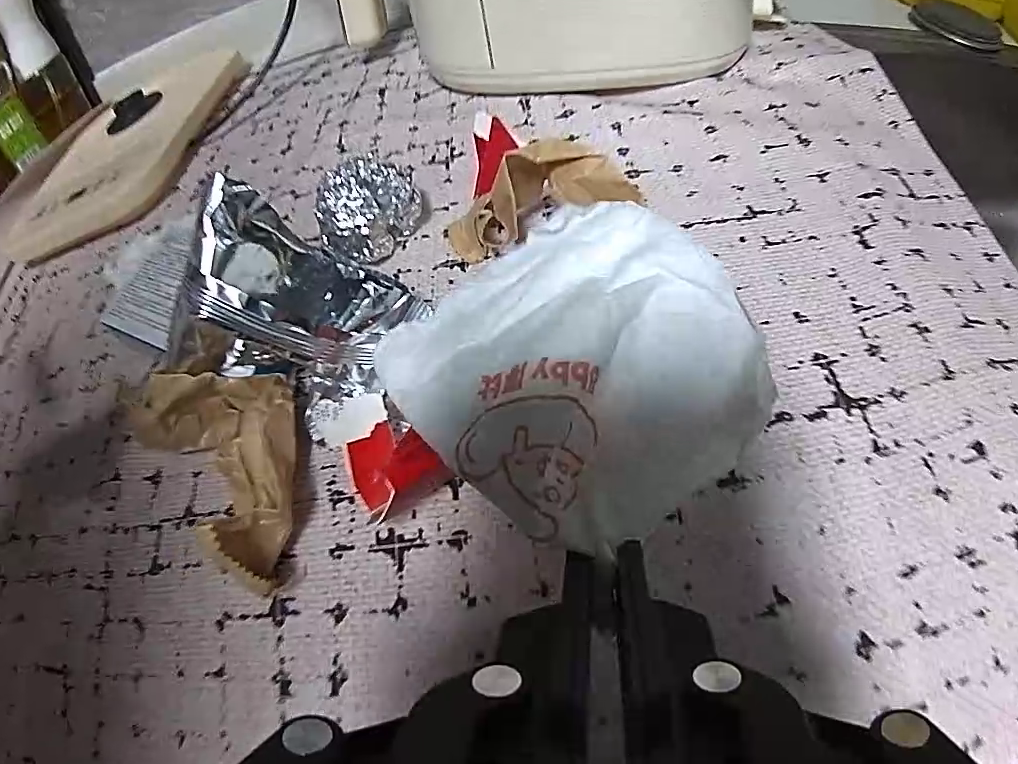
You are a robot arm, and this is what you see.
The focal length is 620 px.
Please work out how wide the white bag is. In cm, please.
roughly 7.3 centimeters
